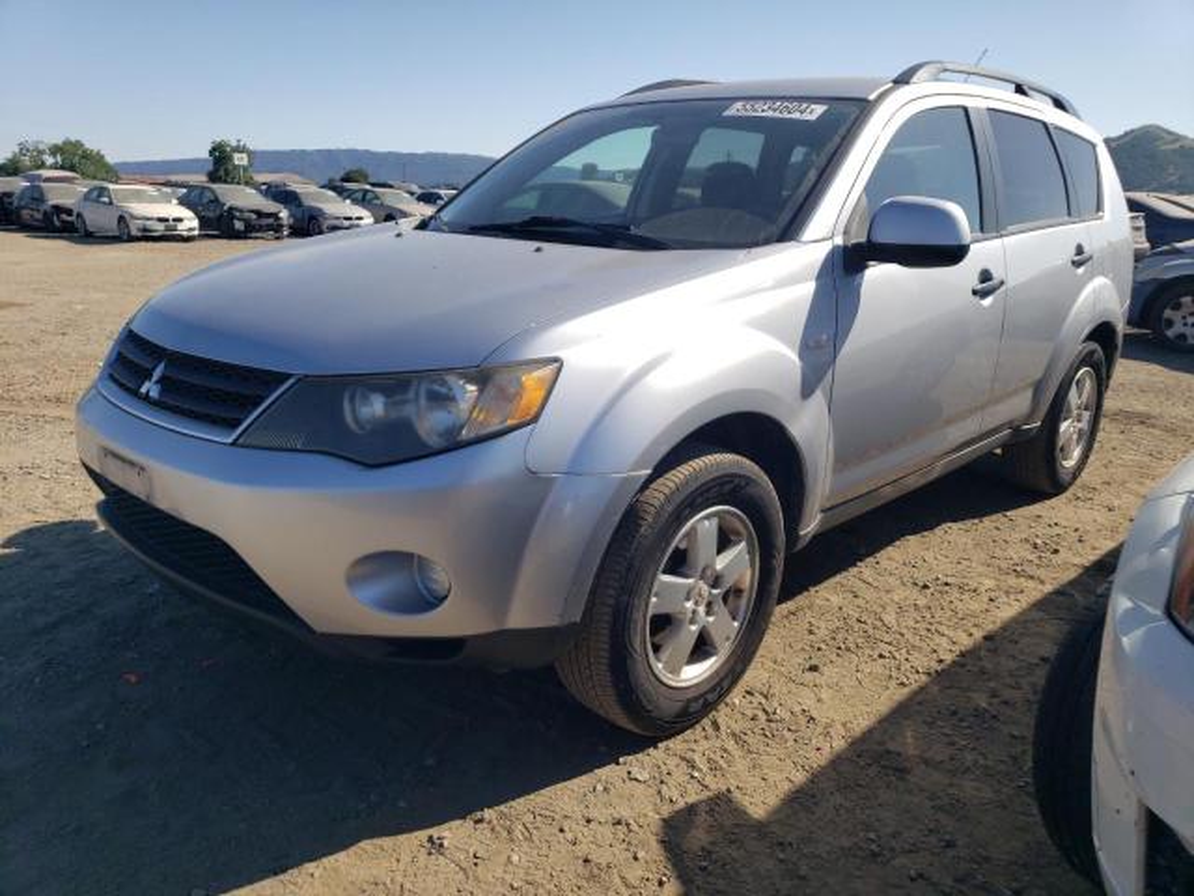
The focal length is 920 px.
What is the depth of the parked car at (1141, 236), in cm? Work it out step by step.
Endpoints: (1135, 212), (1141, 259)
Actual span: about 28.2 cm
Span in pixels = sqrt((1141 - 1135)^2 + (259 - 212)^2) = 47 px
Depth = focal length * actual span / span in pixels = 920 * 28.2 / 47 = 552.0 cm
